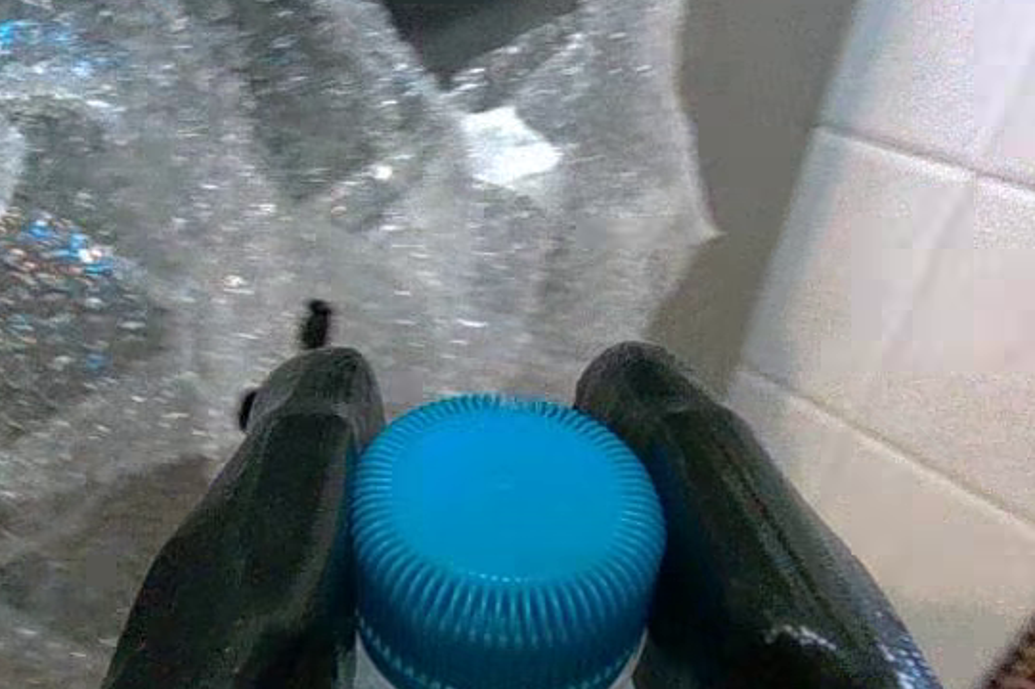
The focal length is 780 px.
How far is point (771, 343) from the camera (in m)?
0.726
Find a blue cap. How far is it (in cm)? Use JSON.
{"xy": [509, 527], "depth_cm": 6.8}
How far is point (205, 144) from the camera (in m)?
0.214
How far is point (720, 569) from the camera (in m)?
0.061
